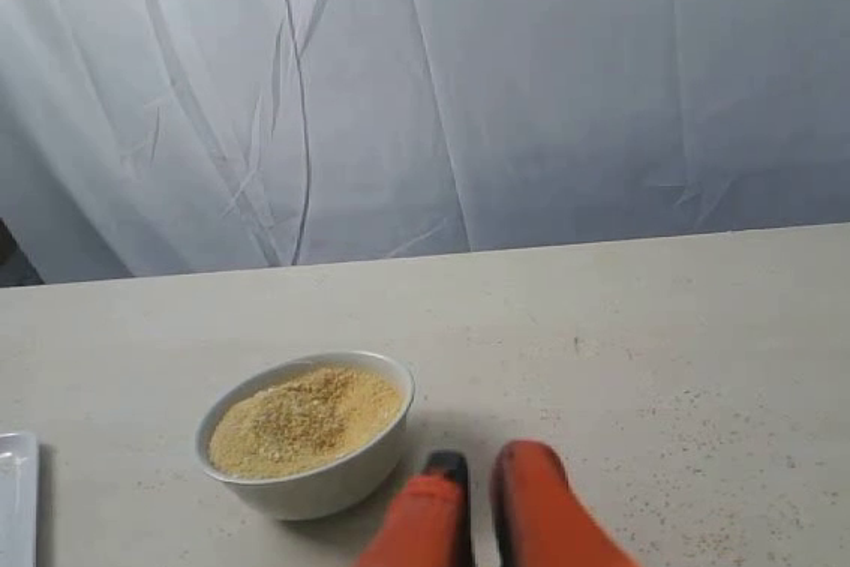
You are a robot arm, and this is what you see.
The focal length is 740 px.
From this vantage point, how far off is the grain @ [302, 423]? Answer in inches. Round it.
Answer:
17 in from the camera.
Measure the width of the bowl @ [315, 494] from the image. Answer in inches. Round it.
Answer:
Maybe 4 in.
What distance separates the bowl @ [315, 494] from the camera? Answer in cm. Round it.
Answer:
About 38 cm.
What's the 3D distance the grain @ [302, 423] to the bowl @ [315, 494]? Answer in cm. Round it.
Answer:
That's roughly 6 cm.
